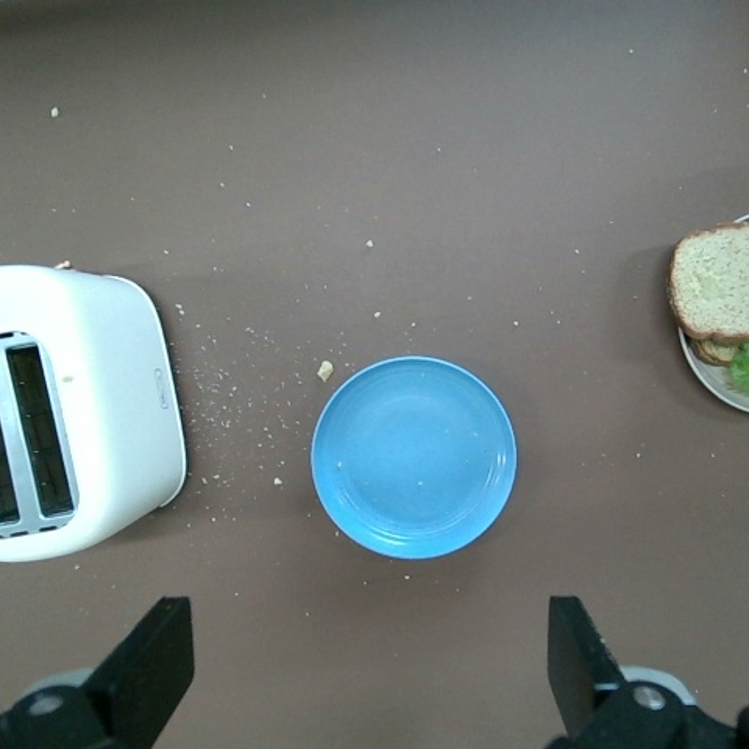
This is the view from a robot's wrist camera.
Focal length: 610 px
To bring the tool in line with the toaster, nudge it left.
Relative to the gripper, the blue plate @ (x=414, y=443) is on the right.
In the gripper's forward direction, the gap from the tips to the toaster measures 29 centimeters.
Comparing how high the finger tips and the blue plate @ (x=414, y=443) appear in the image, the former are lower.
